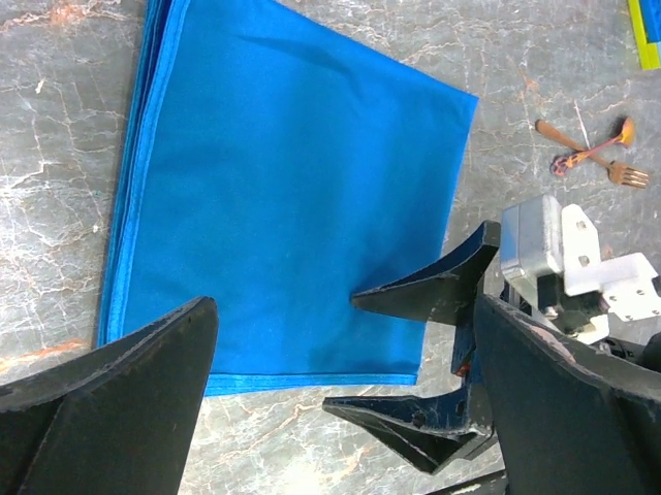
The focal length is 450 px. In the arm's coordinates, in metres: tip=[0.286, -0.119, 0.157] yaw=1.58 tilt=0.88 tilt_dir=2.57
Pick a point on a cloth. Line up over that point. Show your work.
Cloth: pixel (297, 138)
Where the gripper would land: (212, 245)
Error right in the picture: about 0.059 m
Error up in the picture: about 0.063 m
Picture right, in the arm's axes = (cos(yaw), sin(yaw)) = (cos(1.58), sin(1.58)) = (-0.009, 1.000)
Picture up, in the arm's axes = (-sin(yaw), cos(yaw)) = (-1.000, -0.009)
Move = error right * picture right + error up * picture up = 0.059 * (-0.009, 1.000) + 0.063 * (-1.000, -0.009) = (-0.064, 0.058) m
Goal = tip + move = (0.286, -0.119) + (-0.064, 0.058) = (0.222, -0.061) m
Length of the move = sqrt((-0.064)^2 + 0.058^2) = 0.086 m
Lined up before the move (within 0.02 m)? 0.086 >= 0.02, so no
